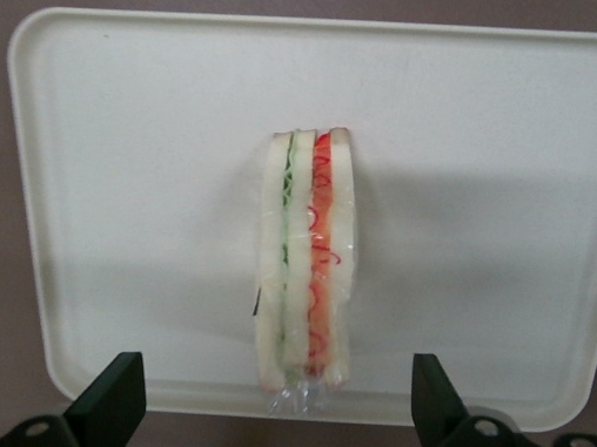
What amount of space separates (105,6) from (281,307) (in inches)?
7.98

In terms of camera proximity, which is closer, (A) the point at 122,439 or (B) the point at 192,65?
(A) the point at 122,439

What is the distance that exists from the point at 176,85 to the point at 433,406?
0.754ft

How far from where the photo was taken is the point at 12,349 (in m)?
0.335

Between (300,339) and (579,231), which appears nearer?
(300,339)

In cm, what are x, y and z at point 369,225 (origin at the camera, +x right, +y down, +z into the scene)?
(4.6, 0.1, 29.1)

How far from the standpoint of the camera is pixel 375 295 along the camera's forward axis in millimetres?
304

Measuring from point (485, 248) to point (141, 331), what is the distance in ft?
0.788

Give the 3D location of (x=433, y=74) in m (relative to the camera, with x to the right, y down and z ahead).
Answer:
(0.079, -0.088, 0.262)

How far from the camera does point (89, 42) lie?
270 millimetres

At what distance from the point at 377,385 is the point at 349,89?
0.204m

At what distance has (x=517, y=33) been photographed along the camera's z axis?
25.0 centimetres

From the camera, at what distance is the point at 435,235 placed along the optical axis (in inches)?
11.40

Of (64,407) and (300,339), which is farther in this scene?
(64,407)

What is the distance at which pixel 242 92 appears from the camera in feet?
0.894

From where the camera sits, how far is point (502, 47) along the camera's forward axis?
10.04 inches

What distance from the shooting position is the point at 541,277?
293 mm

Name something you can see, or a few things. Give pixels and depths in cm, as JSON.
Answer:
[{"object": "cream tray", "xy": [136, 161], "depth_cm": 28.9}, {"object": "sandwich", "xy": [307, 259], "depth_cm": 21.8}]
